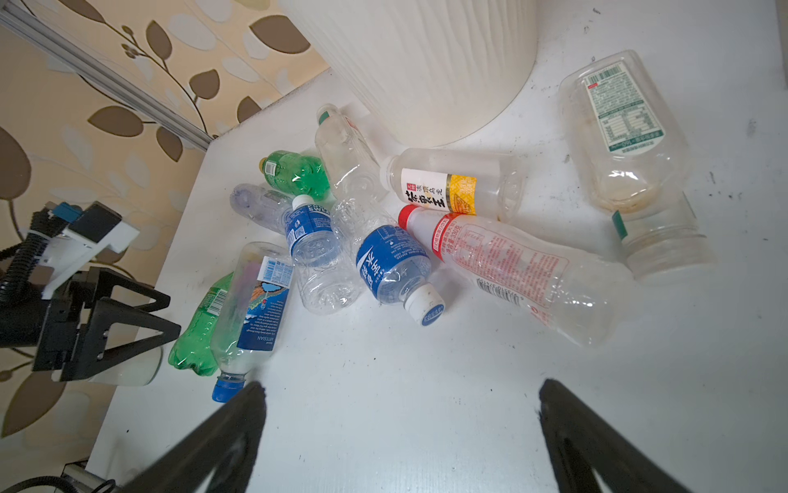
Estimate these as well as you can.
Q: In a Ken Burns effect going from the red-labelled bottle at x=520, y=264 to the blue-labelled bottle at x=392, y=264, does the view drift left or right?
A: Left
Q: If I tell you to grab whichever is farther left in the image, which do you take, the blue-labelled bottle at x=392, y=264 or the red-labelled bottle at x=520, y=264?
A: The blue-labelled bottle
